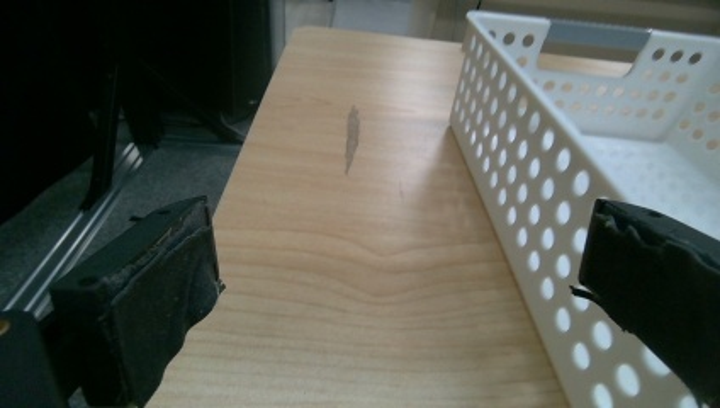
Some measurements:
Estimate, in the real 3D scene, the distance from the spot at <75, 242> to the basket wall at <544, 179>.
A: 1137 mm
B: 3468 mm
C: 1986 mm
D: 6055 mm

A

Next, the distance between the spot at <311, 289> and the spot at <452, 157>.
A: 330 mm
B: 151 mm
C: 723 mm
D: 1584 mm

B

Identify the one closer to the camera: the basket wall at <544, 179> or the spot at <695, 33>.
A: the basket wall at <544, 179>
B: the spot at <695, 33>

A

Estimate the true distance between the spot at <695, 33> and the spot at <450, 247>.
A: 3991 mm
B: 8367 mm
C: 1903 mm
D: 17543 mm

C

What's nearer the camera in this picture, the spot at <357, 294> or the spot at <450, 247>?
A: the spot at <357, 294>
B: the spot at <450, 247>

A

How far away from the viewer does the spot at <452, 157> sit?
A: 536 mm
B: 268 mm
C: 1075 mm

B

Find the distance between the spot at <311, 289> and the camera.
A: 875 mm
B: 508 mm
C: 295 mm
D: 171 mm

D

